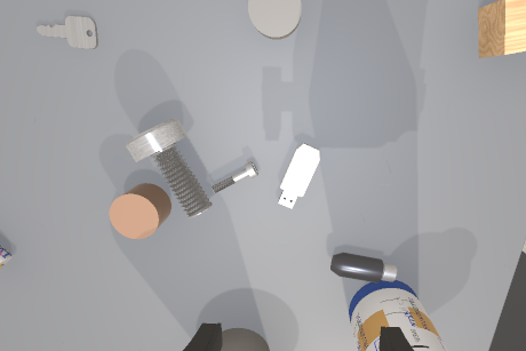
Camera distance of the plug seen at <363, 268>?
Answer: 11.5 in.
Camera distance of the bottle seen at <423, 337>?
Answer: 9.7 in.
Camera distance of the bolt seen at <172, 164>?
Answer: 9.9 in.
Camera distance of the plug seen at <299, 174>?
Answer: 10.9 in.
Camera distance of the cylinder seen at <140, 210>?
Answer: 10.2 in.
